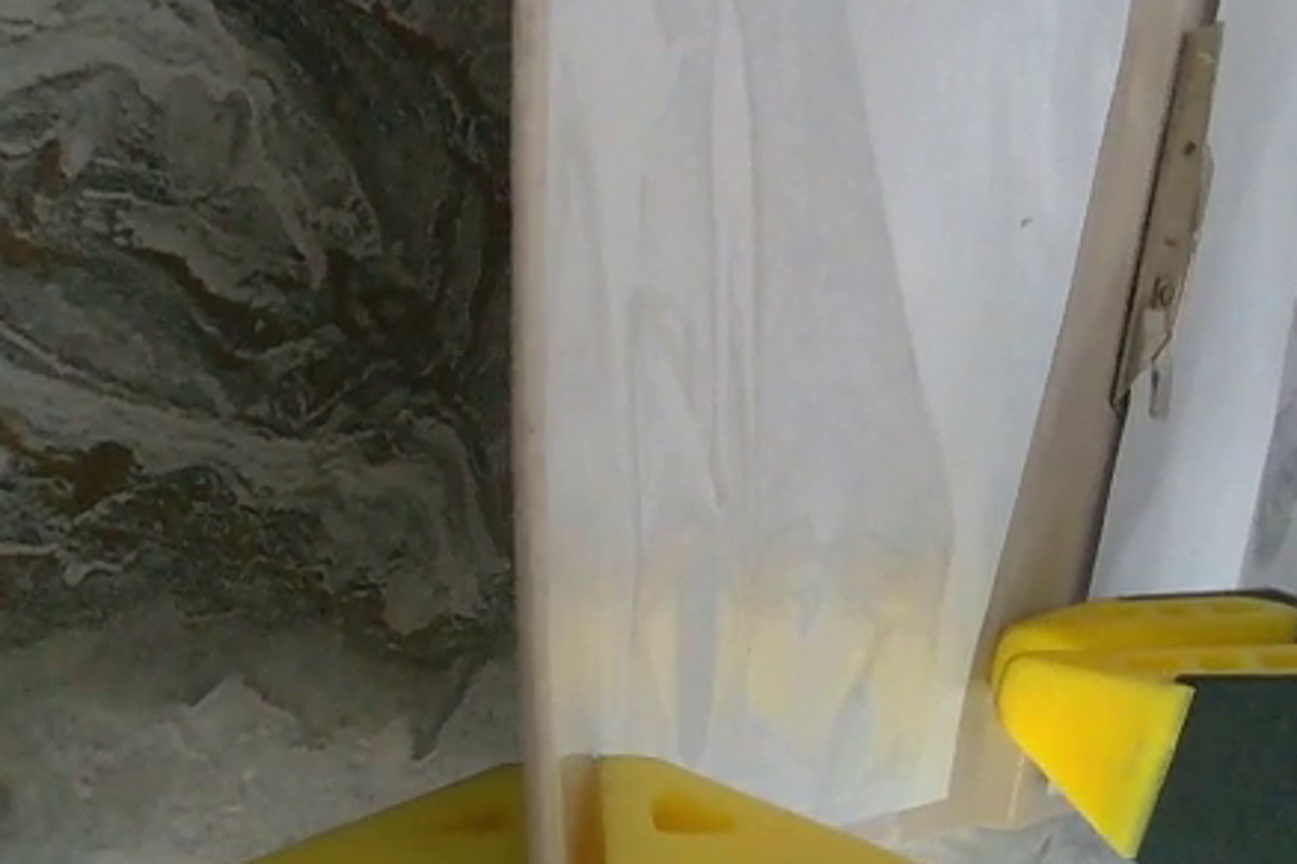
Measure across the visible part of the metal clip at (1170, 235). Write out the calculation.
True size ≈ 10.3 cm
Edge pixels: (1140, 390), (1213, 23)
Size in pixels = √((1213 - 1140)² + (390 - 23)²) = 374 px
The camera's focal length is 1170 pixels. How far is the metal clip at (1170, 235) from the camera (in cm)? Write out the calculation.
Depth = focal length × true size / size in pixels = 1170 × 10.3 / 374 = 32.2 cm
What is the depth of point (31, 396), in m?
0.088
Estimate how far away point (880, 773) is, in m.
0.221
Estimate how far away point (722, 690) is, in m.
0.169
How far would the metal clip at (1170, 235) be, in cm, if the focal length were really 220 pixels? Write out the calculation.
Depth = focal length × true size / size in pixels = 220 × 10.3 / 374 = 6.1 cm
